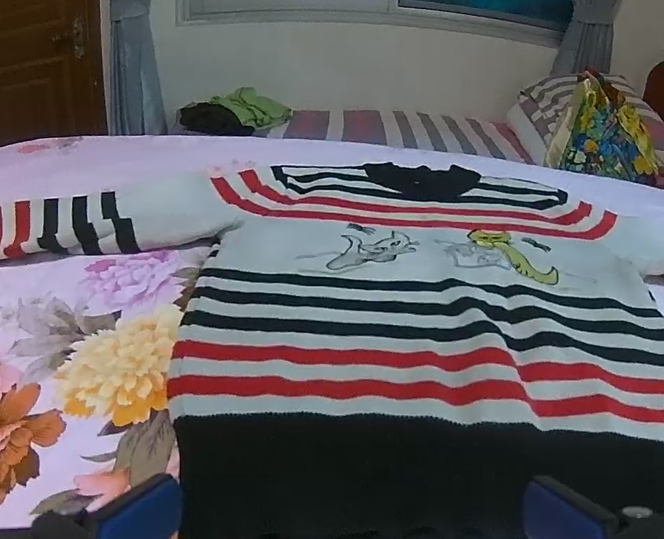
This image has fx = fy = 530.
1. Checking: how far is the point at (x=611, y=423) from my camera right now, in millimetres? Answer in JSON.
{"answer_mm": 342}
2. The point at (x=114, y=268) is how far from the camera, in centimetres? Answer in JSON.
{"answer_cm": 50.4}
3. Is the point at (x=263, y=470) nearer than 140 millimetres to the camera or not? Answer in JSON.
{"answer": false}
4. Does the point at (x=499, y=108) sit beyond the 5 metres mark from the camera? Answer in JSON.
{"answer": false}
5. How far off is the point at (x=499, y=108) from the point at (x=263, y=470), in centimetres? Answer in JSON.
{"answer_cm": 214.4}
